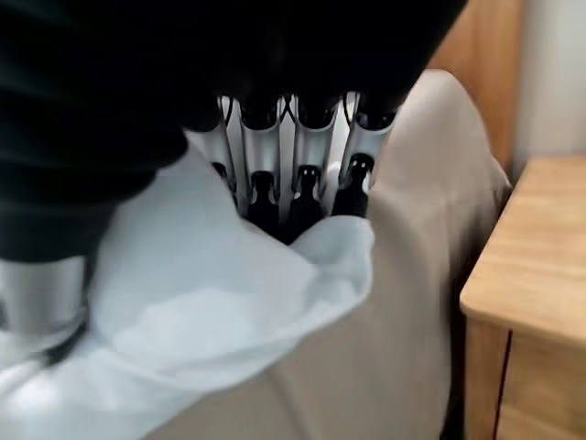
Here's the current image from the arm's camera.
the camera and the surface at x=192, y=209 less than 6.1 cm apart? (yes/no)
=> no
